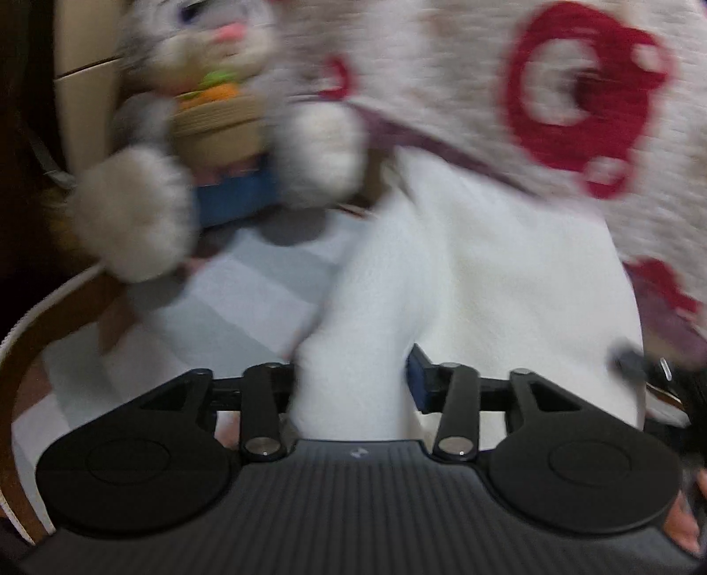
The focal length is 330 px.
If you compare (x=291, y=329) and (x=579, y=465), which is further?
(x=291, y=329)

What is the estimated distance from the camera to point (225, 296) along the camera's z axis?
0.319 metres

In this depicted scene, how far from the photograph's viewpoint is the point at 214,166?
0.901ft

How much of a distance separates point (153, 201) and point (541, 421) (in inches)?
10.68

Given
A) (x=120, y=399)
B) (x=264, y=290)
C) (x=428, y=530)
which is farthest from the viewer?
(x=264, y=290)

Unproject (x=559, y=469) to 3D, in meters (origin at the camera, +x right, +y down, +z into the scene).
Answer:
(0.039, 0.038, 0.046)

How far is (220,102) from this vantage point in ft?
0.798

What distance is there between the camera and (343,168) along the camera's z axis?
34.2 centimetres

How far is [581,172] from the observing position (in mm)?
294

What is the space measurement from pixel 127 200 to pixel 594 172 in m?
0.451

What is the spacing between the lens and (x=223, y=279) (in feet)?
1.089

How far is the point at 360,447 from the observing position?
6.1 centimetres

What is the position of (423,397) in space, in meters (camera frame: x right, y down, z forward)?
(0.023, 0.042, 0.104)

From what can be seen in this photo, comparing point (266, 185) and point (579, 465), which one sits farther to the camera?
point (266, 185)

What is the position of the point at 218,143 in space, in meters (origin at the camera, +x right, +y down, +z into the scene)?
(-0.121, -0.111, 0.258)

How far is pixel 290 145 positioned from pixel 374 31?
0.187 meters

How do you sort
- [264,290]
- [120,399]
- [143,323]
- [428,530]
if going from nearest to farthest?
1. [428,530]
2. [120,399]
3. [143,323]
4. [264,290]

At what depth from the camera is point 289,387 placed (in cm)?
10.0

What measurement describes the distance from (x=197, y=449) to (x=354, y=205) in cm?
45.4

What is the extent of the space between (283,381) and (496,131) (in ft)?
1.117

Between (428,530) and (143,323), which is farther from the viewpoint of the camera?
(143,323)

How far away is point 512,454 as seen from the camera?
0.053 meters

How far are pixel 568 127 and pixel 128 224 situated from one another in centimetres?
42.8
